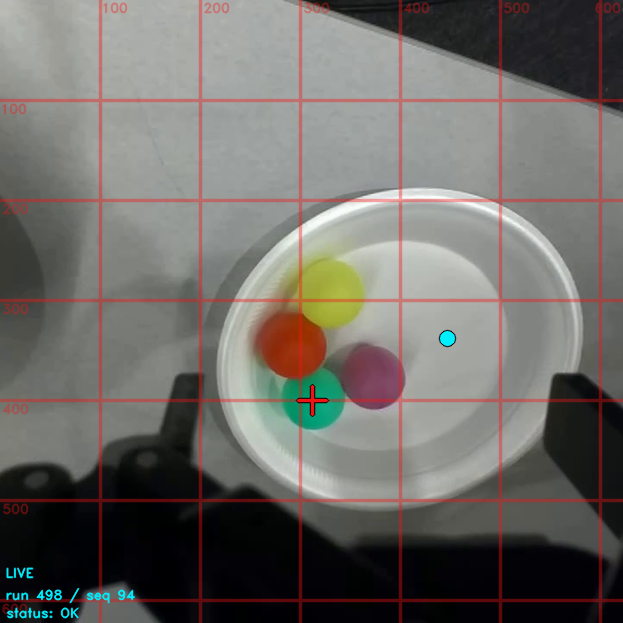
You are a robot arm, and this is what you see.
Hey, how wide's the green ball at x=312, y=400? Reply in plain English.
Close to 0.038 metres.
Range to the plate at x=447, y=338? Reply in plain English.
Approximately 0.413 metres.
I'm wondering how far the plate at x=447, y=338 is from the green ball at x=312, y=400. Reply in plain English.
roughly 0.101 metres
